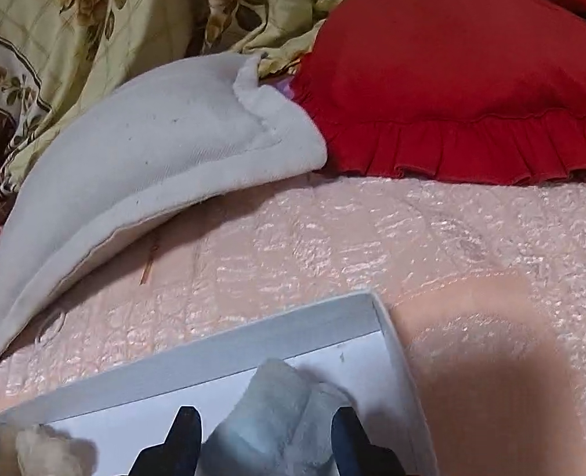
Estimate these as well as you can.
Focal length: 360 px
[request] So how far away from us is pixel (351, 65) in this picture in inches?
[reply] 10.3 inches.
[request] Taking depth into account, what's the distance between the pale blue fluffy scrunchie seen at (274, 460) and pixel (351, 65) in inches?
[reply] 10.8 inches.
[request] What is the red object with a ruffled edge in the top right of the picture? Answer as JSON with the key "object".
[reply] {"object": "pillow"}
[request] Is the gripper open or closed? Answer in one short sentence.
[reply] The gripper is open.
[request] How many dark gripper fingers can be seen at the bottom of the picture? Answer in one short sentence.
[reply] Two dark gripper fingers can be seen.
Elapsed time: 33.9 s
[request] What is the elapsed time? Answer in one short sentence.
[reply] The elapsed time is 33.9 s.
